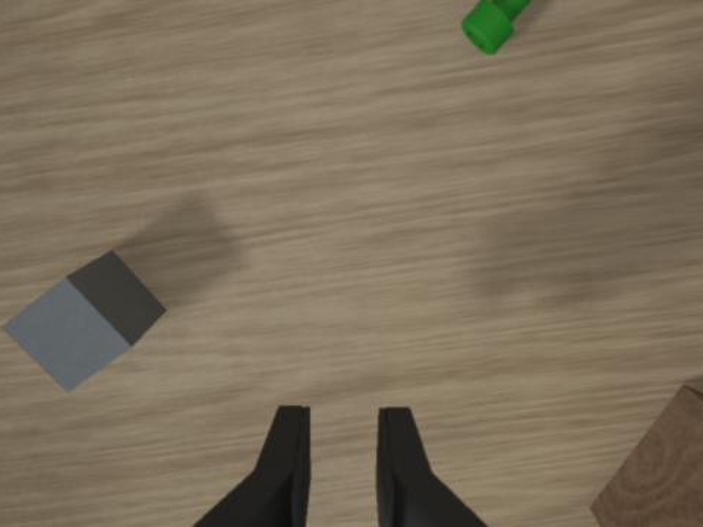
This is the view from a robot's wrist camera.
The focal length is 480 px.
Please tell me the depth of the cube located at x=85, y=321 as seen from the camera. (Unit: metres) Roughly is fine.
0.14
am i right that point x=601, y=145 is further from camera than point x=469, y=476
no
Give the depth of point x=599, y=132 relative to the camera. (Unit: metres) Roughly is fine.
0.14
Calculate the distance from point x=387, y=155 to the cube located at x=85, y=321. (Unit: metres) Roughly is fine.
0.10
Less than 0.2 metres from the camera: is that where point x=387, y=155 is?
yes
what depth is point x=103, y=229 at
(Unit: metres) Roughly is fine.
0.16
Straight-line distance, point x=516, y=236 to point x=601, y=145? (Unit: metres) Roughly is fine.
0.04
